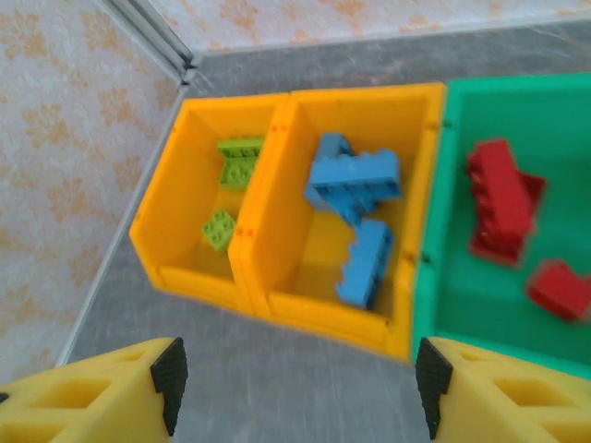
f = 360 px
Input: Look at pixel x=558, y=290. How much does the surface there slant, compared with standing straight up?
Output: 89°
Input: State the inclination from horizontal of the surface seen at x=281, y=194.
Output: 89°
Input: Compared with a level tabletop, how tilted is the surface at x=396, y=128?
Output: 88°
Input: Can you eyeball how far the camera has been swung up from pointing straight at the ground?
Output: 33°
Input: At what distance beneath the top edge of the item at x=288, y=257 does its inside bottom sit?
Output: 76 mm
